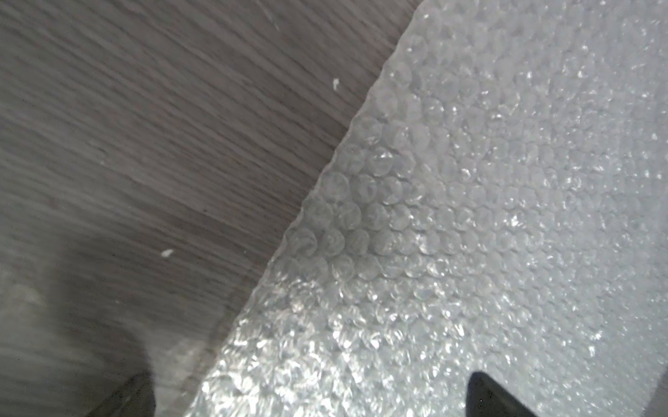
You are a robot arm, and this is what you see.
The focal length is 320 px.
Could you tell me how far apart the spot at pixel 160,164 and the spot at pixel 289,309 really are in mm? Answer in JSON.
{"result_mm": 59}
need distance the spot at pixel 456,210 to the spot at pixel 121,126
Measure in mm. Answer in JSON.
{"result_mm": 118}
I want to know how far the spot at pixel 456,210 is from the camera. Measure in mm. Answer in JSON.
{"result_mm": 132}
